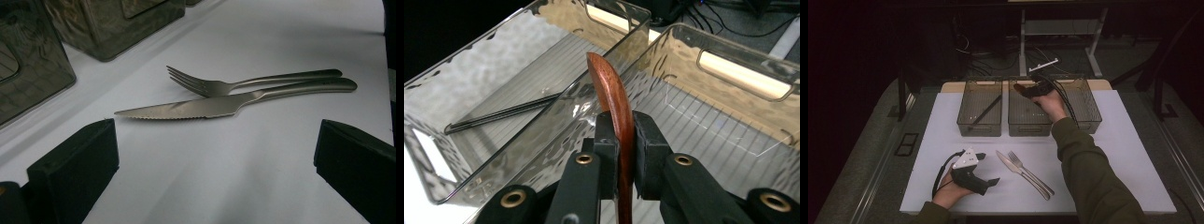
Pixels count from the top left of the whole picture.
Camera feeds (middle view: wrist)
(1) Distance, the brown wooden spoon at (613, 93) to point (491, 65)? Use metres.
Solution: approx 0.249 m
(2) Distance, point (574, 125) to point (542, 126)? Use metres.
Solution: approx 0.038 m
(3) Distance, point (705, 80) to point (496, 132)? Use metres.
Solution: approx 0.261 m
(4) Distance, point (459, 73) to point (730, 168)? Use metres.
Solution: approx 0.320 m
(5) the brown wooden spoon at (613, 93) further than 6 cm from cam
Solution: yes
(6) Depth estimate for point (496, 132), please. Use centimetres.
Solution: Maybe 26.1 cm.
